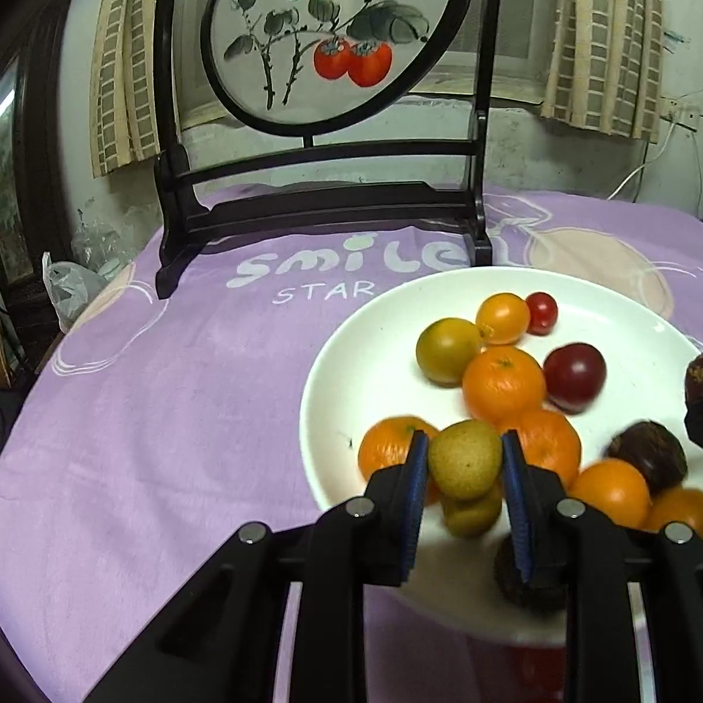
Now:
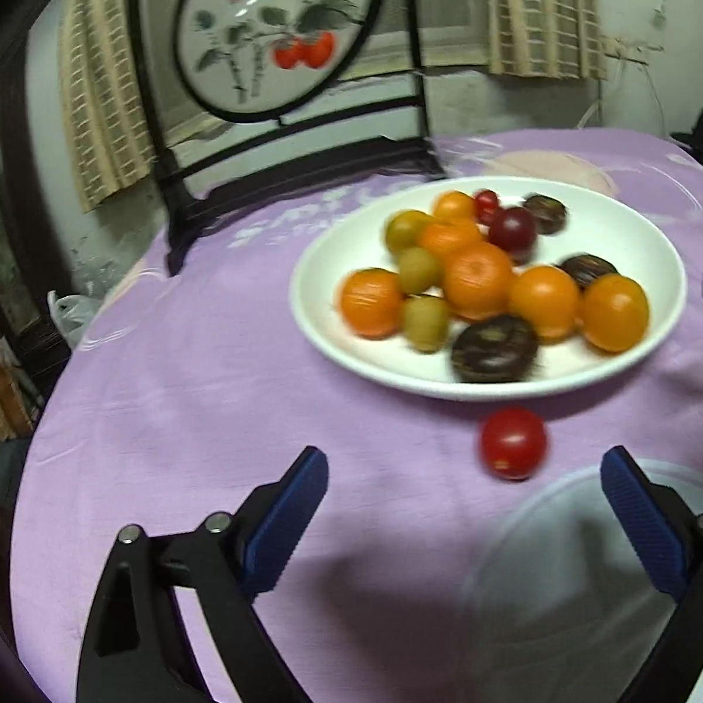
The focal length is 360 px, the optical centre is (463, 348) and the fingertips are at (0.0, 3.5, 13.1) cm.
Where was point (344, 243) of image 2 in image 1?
[366, 341]
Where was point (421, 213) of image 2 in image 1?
[467, 323]
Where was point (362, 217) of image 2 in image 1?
[389, 301]
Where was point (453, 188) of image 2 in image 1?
[506, 285]
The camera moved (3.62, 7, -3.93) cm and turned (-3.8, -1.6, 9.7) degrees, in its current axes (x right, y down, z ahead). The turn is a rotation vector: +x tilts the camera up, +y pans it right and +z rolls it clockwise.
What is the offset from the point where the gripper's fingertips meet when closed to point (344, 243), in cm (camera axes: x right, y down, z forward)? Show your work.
In image 1: (366, 341)
Lens distortion: too large to triangulate
Estimated depth ≈ 25.8 cm
Right of the camera ≈ -9.1 cm
Down from the camera ≈ -8.1 cm
Offset = (right, down, depth) - fingertips = (-9.1, -8.1, 25.8) - (0.0, 3.5, 13.1) = (-9.1, -11.6, 12.7) cm
Is that point where the fingertips would close? no
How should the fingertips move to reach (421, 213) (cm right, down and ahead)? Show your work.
In image 1: (467, 323)
Lens distortion: too large to triangulate
Estimated depth ≈ 24.7 cm
Right of the camera ≈ -3.1 cm
Down from the camera ≈ -9.8 cm
Offset = (right, down, depth) - fingertips = (-3.1, -9.8, 24.7) - (0.0, 3.5, 13.1) = (-3.1, -13.3, 11.6) cm
Is that point where the fingertips would close? no
